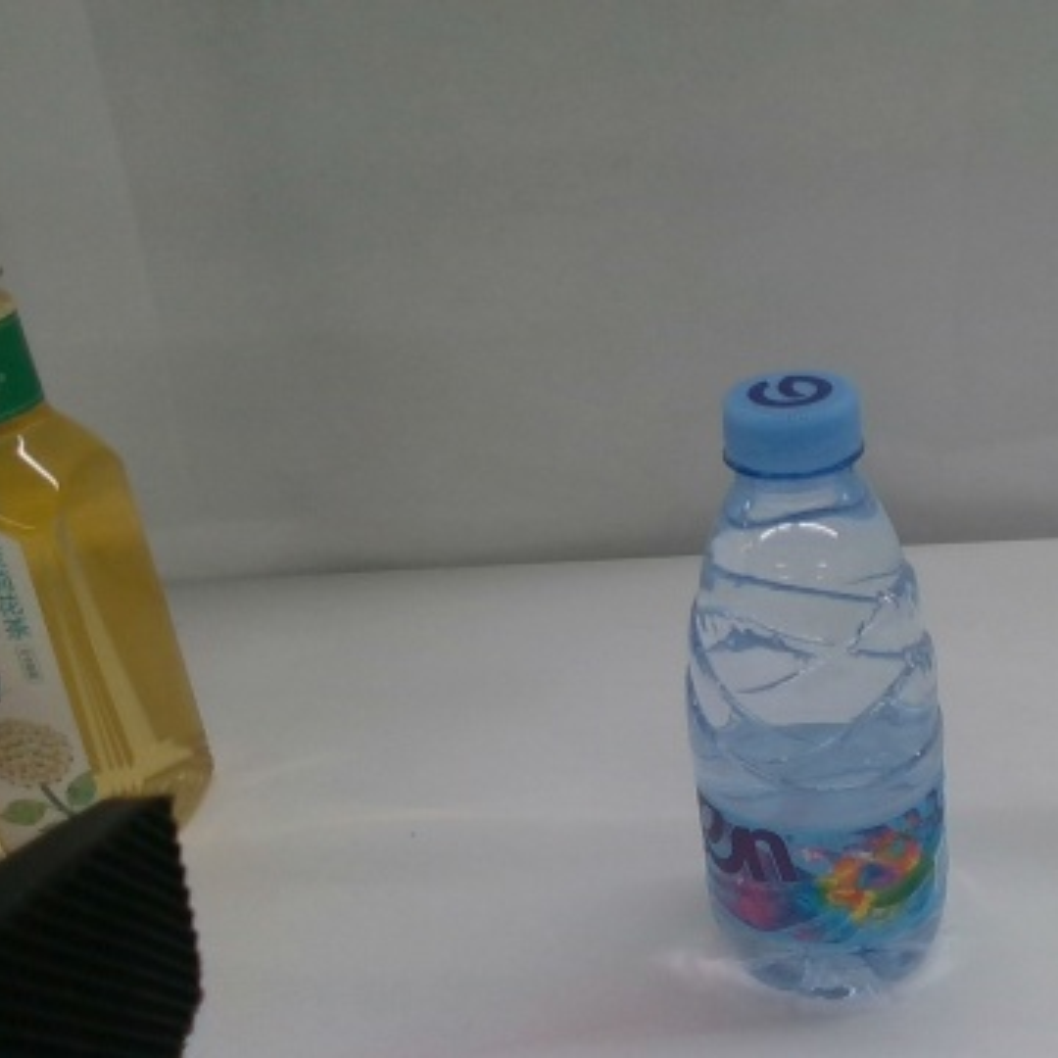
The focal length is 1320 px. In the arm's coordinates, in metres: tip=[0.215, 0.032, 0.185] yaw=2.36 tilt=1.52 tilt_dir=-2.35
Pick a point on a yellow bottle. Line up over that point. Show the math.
Yellow bottle: pixel (22, 601)
Spot straight below the gripper: below the image
Offset right in the image ≈ -0.205 m
Offset up in the image ≈ 0.245 m
Image right, in the arm's axes = (cos(yaw), sin(yaw)) = (cos(2.36), sin(2.36)) = (-0.710, 0.704)
Image up, in the arm's axes = (-sin(yaw), cos(yaw)) = (-0.704, -0.710)
Move = offset right × image right + offset up × image up = -0.205 × (-0.710, 0.704) + 0.245 × (-0.704, -0.710) = (-0.027, -0.318) m
Goal = tip + move = (0.215, 0.032) + (-0.027, -0.318) = (0.188, -0.286) m
Distance to move = √((-0.027)² + (-0.318)²) = 0.319 m
Lined up before moving (within 0.02 m)? 0.319 ≥ 0.02, so no
